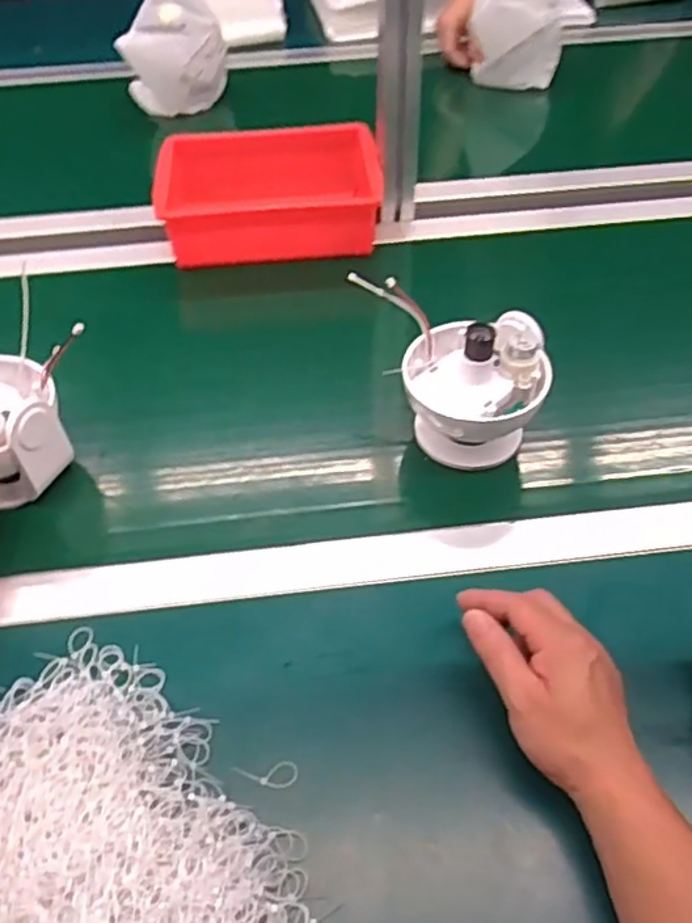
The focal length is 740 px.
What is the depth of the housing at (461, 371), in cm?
64.1
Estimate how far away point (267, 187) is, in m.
0.816
